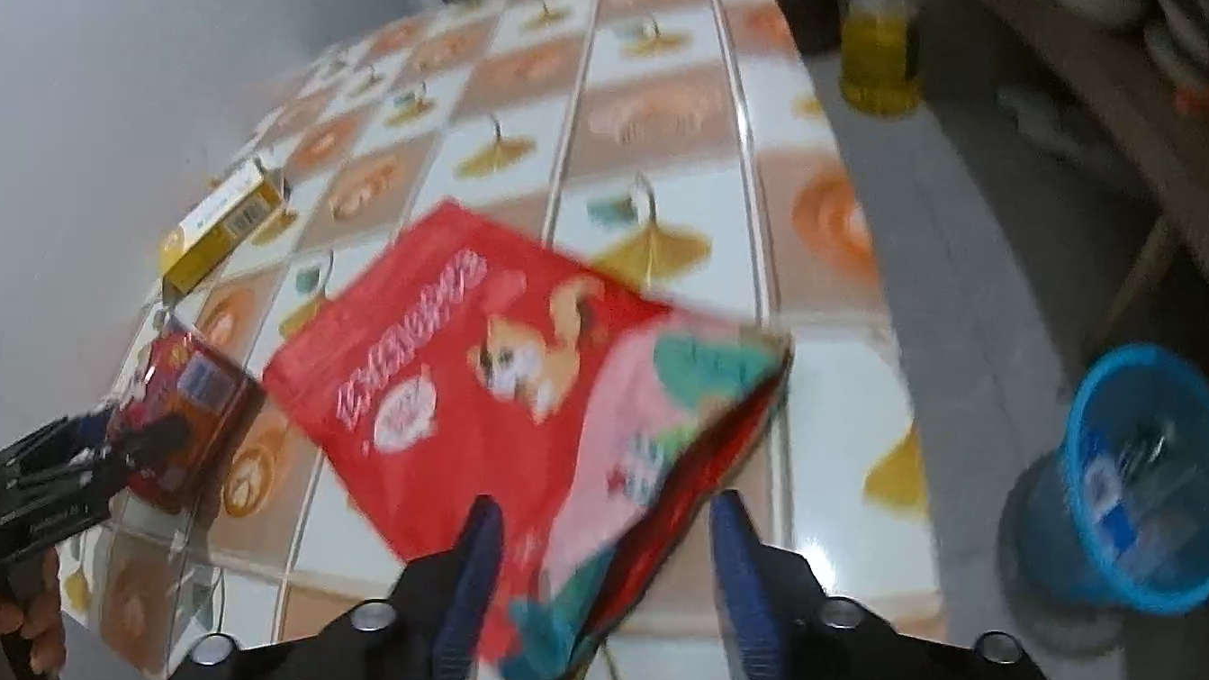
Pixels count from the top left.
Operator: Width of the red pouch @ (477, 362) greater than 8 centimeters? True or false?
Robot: True.
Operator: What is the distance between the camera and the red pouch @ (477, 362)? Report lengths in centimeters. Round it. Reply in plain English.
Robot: Seen from the camera, the red pouch @ (477, 362) lies at a depth of 22 centimeters.
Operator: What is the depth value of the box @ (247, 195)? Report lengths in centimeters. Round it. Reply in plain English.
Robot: From the lens, the box @ (247, 195) is about 35 centimeters away.
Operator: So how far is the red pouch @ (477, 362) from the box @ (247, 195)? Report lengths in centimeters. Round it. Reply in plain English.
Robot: The vector from the red pouch @ (477, 362) to the box @ (247, 195) has a length of 30 centimeters.
